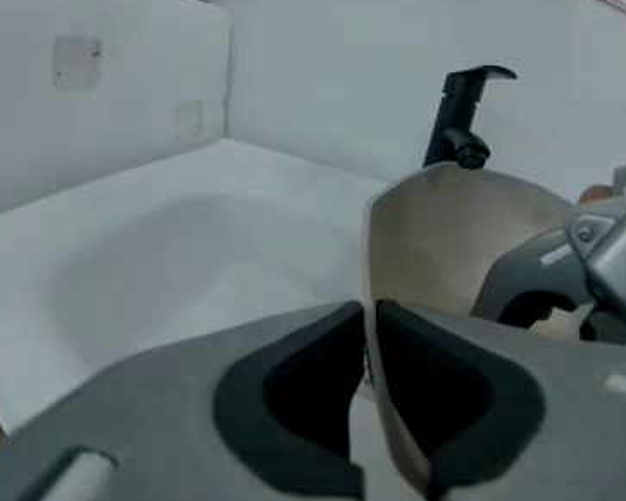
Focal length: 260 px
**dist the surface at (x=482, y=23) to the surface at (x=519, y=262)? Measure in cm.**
About 34.0cm

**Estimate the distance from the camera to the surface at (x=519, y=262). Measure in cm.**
About 10.5cm

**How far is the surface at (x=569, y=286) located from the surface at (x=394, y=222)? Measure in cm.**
About 10.1cm

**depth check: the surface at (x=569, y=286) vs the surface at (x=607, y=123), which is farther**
The surface at (x=607, y=123)

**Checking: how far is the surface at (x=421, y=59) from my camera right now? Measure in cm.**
About 26.6cm

